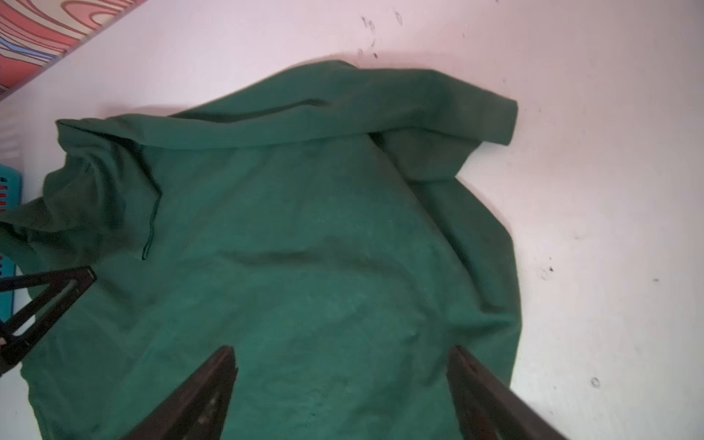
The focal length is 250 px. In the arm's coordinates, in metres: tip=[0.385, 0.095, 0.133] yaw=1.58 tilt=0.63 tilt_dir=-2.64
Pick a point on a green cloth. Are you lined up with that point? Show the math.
Green cloth: at (275, 223)
Where the gripper would land if it went straight down: (379, 296)
Error right in the image ~ -0.098 m
Error up in the image ~ 0.058 m
Image right, in the arm's axes = (cos(yaw), sin(yaw)) = (cos(1.58), sin(1.58)) = (-0.009, 1.000)
Image up, in the arm's axes = (-sin(yaw), cos(yaw)) = (-1.000, -0.009)
Move = error right * image right + error up * image up = -0.098 * (-0.009, 1.000) + 0.058 * (-1.000, -0.009) = (-0.057, -0.099) m
New position = tip + move = (0.385, 0.095) + (-0.057, -0.099) = (0.328, -0.004) m
Distance to move = sqrt((-0.057)**2 + (-0.099)**2) = 0.114 m
Lined up (within 0.02 m)? 0.114 >= 0.02, so no
